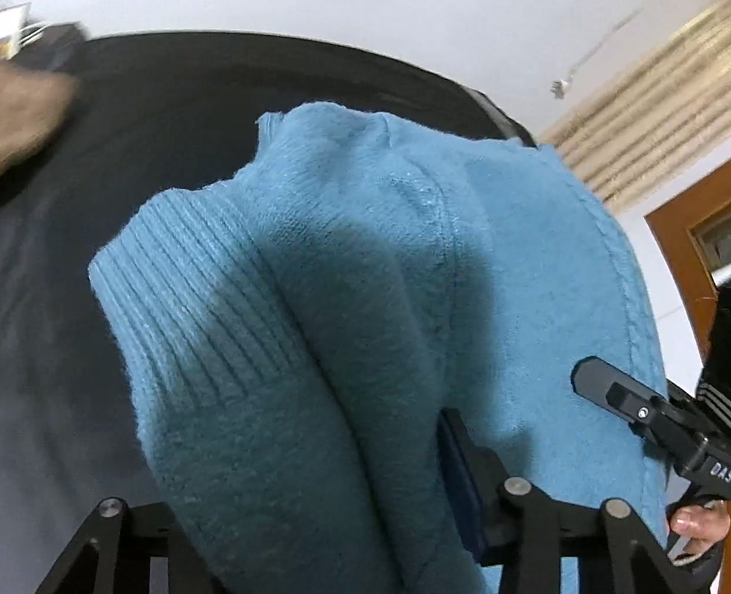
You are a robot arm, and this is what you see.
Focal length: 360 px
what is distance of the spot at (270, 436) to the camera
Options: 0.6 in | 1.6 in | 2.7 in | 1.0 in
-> 2.7 in
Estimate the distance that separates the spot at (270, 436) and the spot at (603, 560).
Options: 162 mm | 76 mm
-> 76 mm
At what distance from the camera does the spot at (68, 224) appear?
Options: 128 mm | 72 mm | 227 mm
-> 128 mm
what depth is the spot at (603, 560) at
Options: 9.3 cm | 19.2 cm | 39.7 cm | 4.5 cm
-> 4.5 cm
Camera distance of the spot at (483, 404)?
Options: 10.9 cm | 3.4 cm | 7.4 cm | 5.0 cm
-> 10.9 cm
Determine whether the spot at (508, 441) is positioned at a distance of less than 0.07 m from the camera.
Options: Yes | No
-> No
